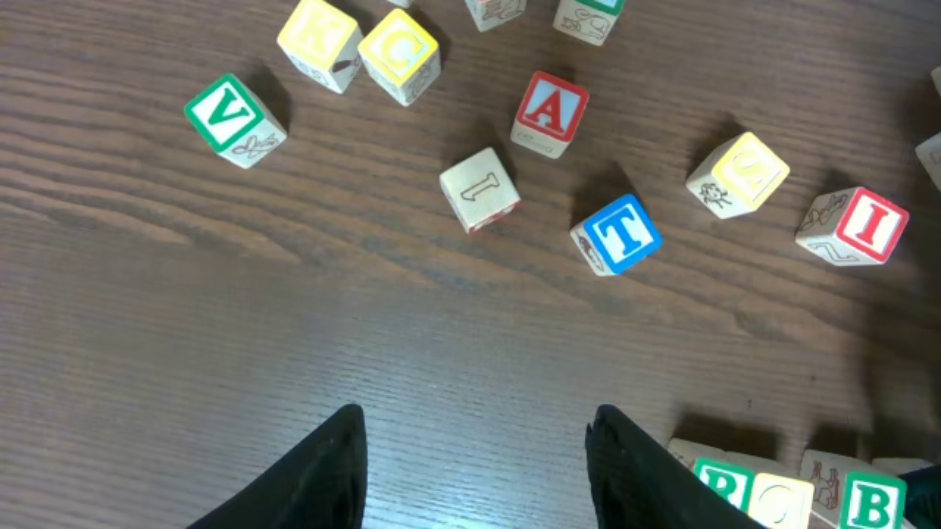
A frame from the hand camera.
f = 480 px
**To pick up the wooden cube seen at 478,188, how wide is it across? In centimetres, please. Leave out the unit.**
3.1

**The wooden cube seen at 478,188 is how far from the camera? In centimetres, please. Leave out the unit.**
23.0

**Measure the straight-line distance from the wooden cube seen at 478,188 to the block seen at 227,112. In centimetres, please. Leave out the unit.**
12.7

